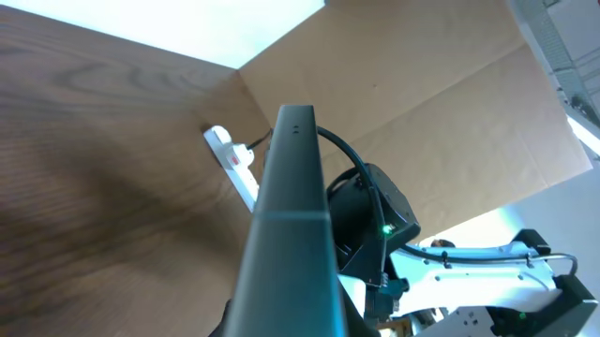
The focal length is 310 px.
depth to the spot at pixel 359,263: 22.5 cm.
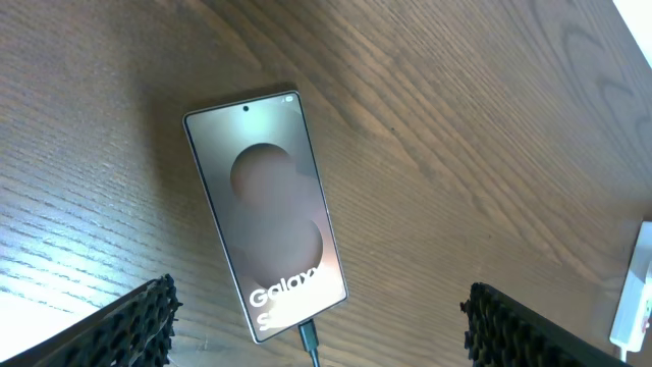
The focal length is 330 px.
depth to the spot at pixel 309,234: 23.8 cm.
